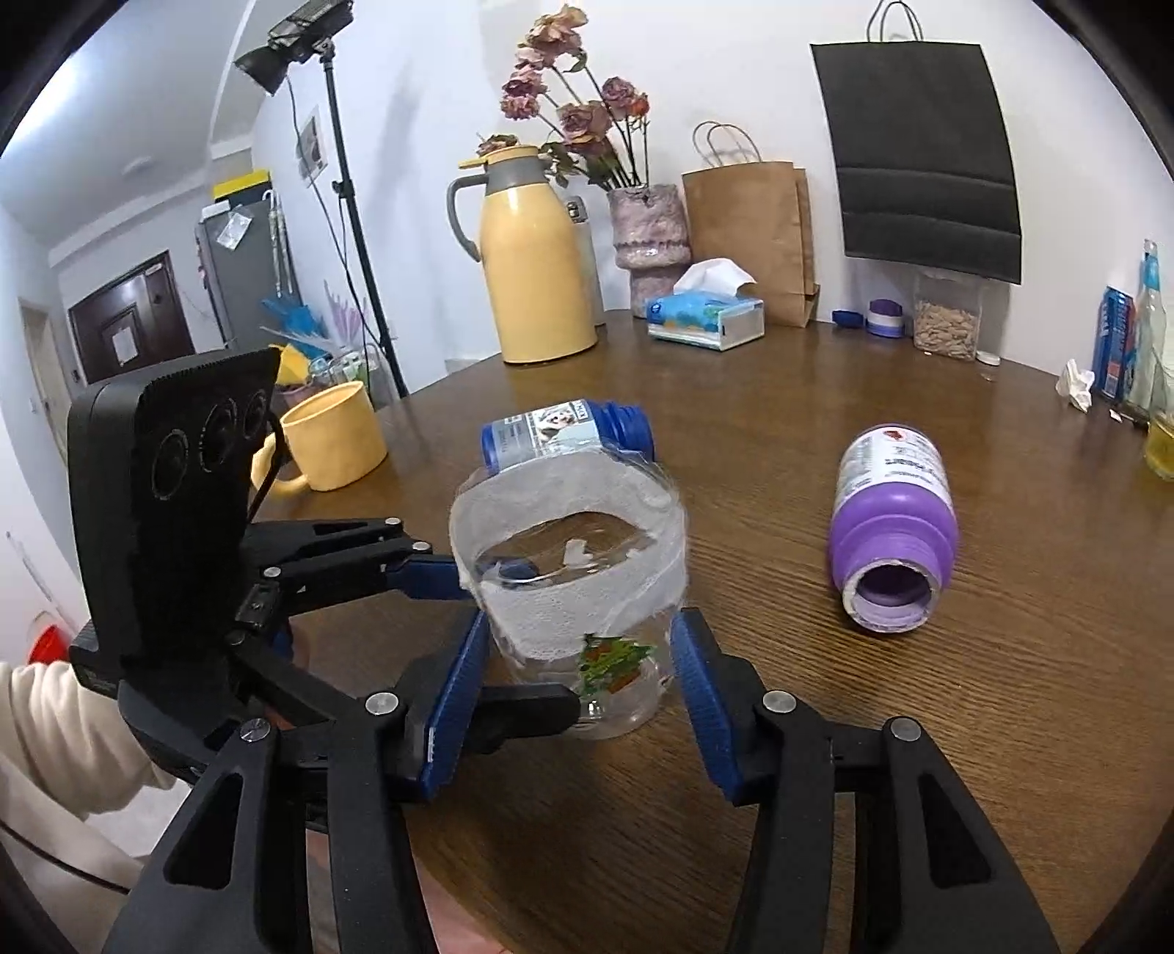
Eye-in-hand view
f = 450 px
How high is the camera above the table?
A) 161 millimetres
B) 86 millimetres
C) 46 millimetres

A)

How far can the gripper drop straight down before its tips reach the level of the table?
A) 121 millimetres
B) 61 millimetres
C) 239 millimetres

B)

